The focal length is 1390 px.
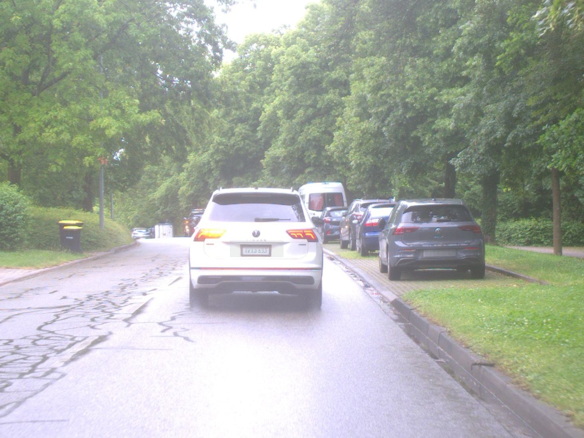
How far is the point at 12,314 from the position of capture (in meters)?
19.0

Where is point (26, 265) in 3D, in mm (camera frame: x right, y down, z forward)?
(-6224, 1067, 32439)

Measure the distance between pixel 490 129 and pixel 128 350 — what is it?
29.1 m

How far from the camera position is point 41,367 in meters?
12.6

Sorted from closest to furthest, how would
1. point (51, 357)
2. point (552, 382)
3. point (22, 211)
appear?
point (552, 382), point (51, 357), point (22, 211)

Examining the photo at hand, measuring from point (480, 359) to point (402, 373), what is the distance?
69 centimetres

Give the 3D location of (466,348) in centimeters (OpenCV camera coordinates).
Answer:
(165, 122, 1322)

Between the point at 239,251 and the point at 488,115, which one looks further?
the point at 488,115

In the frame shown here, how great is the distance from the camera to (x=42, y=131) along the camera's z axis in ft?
145

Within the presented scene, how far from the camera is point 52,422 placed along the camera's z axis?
9.27m

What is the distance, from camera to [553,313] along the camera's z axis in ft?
52.9

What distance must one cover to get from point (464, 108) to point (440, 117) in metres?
6.79

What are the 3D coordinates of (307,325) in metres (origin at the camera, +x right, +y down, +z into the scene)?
(0.18, 1.27, 16.71)

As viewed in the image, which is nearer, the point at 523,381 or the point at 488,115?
the point at 523,381

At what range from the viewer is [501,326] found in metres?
13.9

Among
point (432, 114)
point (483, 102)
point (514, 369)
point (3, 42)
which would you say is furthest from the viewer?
point (432, 114)

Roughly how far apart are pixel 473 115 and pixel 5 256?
50.5ft

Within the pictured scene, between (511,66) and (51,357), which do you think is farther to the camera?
(511,66)

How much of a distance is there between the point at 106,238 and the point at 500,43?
15.7 m

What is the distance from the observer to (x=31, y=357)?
13557 millimetres

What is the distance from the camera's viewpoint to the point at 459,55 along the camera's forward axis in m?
50.3

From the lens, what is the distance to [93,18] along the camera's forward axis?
165 ft

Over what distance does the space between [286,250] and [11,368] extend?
555 cm
